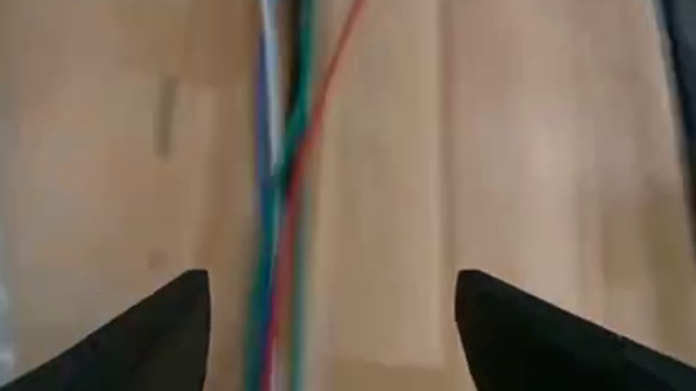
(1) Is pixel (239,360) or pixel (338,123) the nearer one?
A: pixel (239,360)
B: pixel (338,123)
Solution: A
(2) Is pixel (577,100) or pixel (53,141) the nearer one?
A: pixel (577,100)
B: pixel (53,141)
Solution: B
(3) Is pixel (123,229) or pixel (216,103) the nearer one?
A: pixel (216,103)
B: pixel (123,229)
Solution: B
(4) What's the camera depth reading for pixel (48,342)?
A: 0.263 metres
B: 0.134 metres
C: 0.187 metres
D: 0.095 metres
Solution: B
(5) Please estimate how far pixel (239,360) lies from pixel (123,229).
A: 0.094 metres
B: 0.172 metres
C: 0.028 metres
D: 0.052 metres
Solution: D
